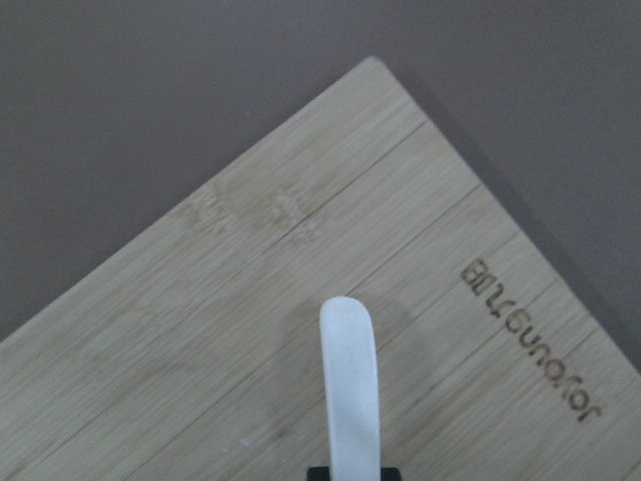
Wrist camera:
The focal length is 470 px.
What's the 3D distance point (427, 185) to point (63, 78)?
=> around 5.8 in
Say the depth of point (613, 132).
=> around 7.5 in
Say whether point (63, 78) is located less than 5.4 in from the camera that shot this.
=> no
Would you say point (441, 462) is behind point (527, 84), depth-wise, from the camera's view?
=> no
